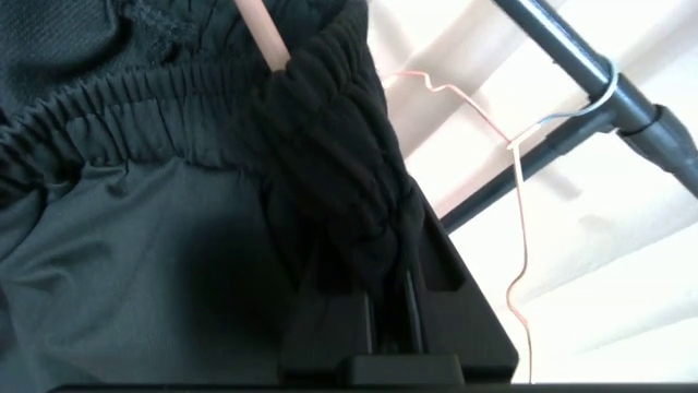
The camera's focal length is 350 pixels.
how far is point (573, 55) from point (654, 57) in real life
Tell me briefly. Best guess: 19.4 cm.
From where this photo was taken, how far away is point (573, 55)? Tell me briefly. The camera is 32.7 cm from point (573, 55).
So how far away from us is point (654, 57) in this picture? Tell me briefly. 42.3 cm, roughly.
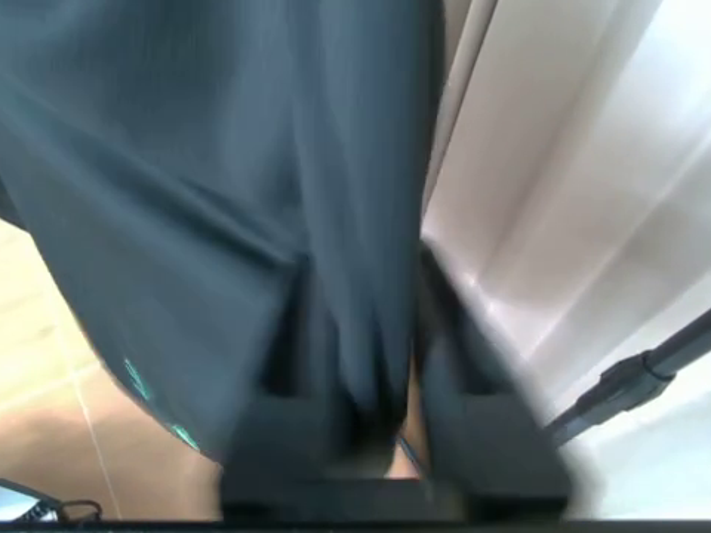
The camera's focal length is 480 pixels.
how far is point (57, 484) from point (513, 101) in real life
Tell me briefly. Best guess: 118.8 cm.
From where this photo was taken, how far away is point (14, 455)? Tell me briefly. The camera is 101.9 cm from point (14, 455).
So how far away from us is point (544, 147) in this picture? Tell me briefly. 70.8 cm, roughly.
